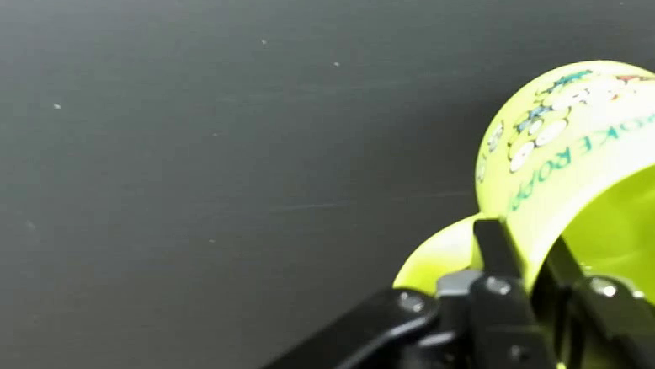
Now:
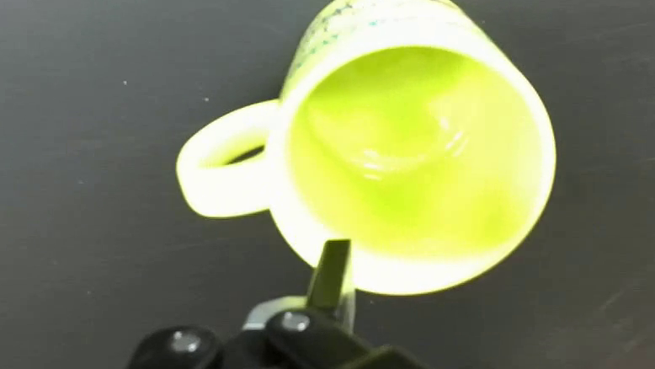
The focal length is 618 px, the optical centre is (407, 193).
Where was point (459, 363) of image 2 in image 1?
hidden
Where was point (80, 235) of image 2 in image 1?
[205, 182]
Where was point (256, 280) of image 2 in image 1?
[361, 244]
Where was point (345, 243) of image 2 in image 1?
moved
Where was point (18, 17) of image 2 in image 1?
out of view
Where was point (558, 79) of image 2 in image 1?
out of view
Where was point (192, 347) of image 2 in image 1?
on the gripper
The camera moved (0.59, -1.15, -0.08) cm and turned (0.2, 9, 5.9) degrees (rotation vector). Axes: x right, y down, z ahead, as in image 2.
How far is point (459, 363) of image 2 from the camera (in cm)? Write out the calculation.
Match in image 1: hidden, so can't triangulate
Estimated depth: about 35.2 cm
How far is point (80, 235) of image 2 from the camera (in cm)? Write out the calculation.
Match in image 1: (205, 182)
Lens distortion: small
Without the rotation = (205, 182) rotated by (-0.2, -9, -5.9) degrees = (91, 211)
Shift in y = 211 - 235 = -24 px
Pixels from centre = 211 - 193 = 18 px
Depth = (focal length * move down - pixels from centre * move ahead) / shift = (618 * (-1.15) - 18 * (-0.08)) / (-24) = (-710.7 - (-1.44)) / (-24) = -709.26 / (-24) = 29.6 cm
